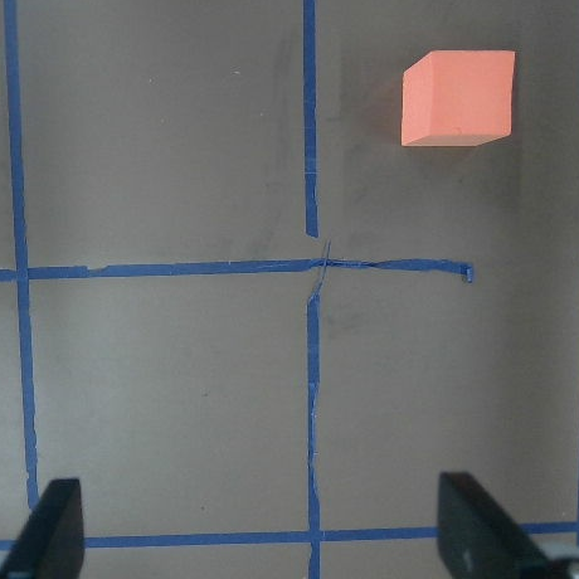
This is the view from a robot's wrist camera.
1. Give me the fingertip distance to the orange block.
35.9 centimeters from the fingertips.
